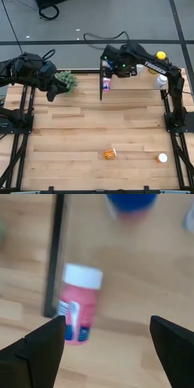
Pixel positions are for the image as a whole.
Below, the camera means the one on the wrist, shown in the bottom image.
From the gripper's perspective, how far above or below its aim is the blue bottle seen at (132, 202)?
7.1 centimetres up
What is the remaining forward travel for the fingers to reach the blue bottle seen at (132, 202)?
approx. 3.6 centimetres
Lateral offset direction of the pink bottle seen at (77, 304) relative to the TCP: left or right?
left
Would the pink bottle seen at (77, 304) remain out ahead of the end effector after it moves 8 centimetres forward? True or false?
false
Camera view: the blue bottle seen at (132, 202) left or right of the gripper?
right
